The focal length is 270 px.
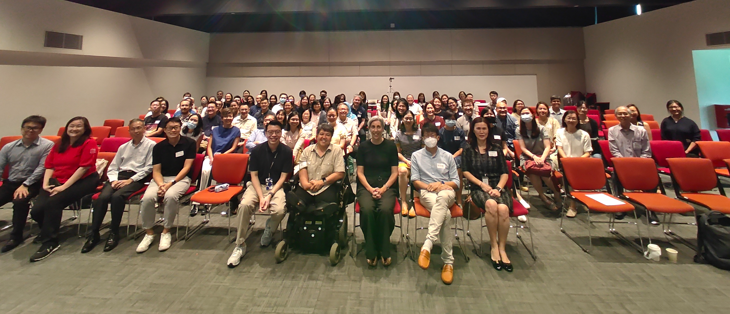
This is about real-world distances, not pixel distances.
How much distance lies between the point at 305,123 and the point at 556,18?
33.4 ft

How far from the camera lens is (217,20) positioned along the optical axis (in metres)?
9.91

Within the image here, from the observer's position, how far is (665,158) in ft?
12.4

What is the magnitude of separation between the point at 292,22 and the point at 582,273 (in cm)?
1077

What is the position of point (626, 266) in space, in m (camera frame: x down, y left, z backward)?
(0.96, -2.30, -2.36)

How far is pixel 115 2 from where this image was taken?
746 cm

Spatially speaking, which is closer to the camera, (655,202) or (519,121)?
(655,202)

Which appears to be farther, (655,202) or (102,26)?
(102,26)

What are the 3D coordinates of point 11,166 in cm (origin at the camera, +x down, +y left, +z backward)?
(11, 384, -292)

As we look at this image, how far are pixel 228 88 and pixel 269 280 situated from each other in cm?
1013

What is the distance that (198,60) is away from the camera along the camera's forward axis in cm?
986

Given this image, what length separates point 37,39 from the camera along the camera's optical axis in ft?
19.2

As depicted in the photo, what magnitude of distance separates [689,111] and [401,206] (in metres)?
8.91

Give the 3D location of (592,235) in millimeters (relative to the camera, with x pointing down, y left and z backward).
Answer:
(867, -2525, -2984)

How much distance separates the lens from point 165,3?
7.64 metres

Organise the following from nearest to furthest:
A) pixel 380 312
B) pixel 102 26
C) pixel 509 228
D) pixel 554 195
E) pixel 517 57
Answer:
pixel 380 312 < pixel 509 228 < pixel 554 195 < pixel 102 26 < pixel 517 57

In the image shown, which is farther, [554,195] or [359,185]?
[554,195]

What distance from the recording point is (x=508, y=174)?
2707 millimetres

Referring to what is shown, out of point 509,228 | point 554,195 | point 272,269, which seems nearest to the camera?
point 272,269

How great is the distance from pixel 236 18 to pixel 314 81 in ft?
11.6

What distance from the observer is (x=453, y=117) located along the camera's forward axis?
17.7ft

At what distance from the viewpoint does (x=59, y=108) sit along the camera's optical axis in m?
6.42

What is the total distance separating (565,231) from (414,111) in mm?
4060
